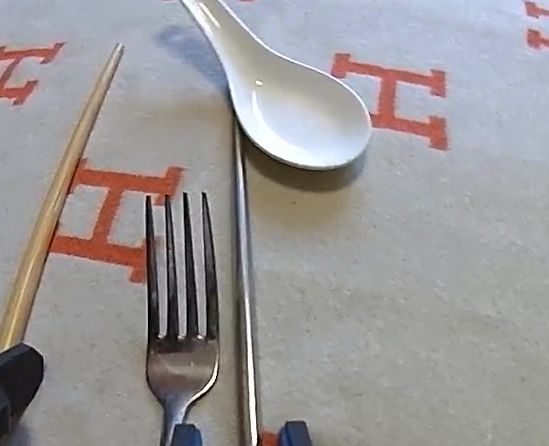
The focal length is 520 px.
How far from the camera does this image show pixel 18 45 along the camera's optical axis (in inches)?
9.13

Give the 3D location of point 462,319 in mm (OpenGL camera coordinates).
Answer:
(54, -26, -138)

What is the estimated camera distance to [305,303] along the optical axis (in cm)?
14.4

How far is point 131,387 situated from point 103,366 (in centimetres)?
1.1

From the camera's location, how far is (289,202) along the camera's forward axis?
16.3 centimetres

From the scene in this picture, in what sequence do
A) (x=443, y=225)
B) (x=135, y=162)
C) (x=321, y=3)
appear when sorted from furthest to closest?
(x=321, y=3) → (x=135, y=162) → (x=443, y=225)

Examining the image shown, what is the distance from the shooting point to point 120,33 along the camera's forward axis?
0.737 ft

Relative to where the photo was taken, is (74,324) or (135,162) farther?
(135,162)

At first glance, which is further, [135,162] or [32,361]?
[135,162]

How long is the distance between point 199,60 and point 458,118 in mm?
105

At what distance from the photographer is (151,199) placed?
0.549 ft

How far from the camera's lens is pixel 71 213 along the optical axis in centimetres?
16.7

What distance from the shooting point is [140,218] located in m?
0.163

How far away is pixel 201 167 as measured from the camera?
0.569 ft

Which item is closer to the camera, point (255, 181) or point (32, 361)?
point (32, 361)

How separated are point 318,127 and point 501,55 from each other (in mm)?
99

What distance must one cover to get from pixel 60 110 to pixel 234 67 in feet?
0.245

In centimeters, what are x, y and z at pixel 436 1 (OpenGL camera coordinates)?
(7.9, 11.0, -22.5)

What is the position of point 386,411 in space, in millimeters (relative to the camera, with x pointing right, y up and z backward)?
(30, -48, -125)

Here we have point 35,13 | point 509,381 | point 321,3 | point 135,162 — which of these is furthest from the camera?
point 35,13

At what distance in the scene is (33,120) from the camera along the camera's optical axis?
0.646 feet

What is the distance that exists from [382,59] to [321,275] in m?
0.102

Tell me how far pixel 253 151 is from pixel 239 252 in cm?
4.1
